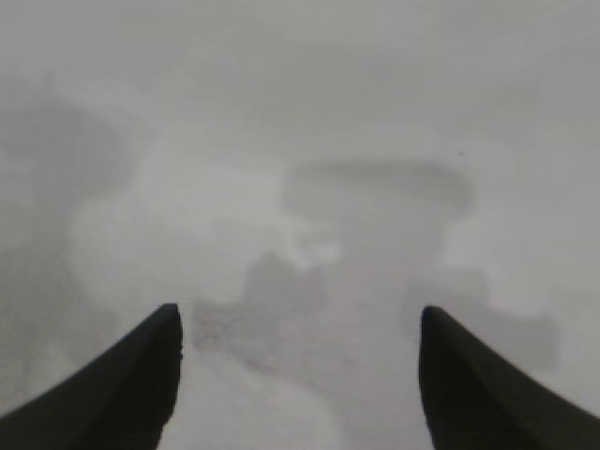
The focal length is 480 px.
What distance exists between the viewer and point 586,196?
0.223 meters

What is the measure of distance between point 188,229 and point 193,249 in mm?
11

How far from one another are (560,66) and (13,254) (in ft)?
0.978

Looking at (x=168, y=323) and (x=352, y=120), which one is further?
(x=352, y=120)

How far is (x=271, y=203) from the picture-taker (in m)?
0.247

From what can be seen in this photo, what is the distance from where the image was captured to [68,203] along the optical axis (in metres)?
0.265

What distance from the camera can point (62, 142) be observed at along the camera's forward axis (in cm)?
26.9

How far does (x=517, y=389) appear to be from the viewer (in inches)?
3.29

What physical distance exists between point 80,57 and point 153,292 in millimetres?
138

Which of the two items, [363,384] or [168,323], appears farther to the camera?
[363,384]

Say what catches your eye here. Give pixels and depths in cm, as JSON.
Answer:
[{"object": "pale grey table", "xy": [309, 141], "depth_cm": 24.7}]

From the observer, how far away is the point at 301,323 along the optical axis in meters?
0.239

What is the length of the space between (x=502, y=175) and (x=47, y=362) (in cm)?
25.2

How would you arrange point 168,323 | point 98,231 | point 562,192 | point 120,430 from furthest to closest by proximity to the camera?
1. point 98,231
2. point 562,192
3. point 168,323
4. point 120,430

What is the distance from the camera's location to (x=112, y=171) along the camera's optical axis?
262mm

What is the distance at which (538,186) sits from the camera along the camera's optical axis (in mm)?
227

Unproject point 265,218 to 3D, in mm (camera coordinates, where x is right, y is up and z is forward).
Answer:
(-19, -2, 246)

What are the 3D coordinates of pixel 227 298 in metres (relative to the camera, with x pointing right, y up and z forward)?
(-0.039, -0.043, 0.246)
